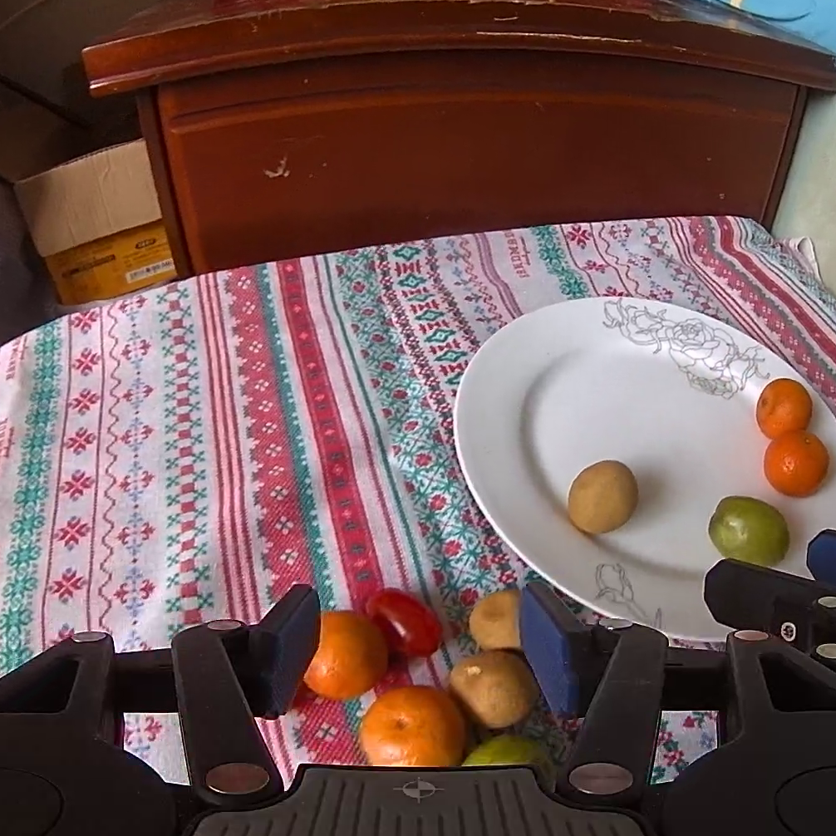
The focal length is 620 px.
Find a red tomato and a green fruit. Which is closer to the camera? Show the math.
Red tomato: pixel (405, 620), depth ≈ 21.1 cm
Green fruit: pixel (507, 750), depth ≈ 16.8 cm
Depths: 16.8 < 21.1
Closer: green fruit
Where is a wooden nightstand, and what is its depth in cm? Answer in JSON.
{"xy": [462, 123], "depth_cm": 33.1}
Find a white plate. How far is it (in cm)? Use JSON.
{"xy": [520, 406], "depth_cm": 28.9}
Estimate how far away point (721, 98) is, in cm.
34.0
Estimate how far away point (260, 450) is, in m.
0.282
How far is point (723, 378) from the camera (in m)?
0.312
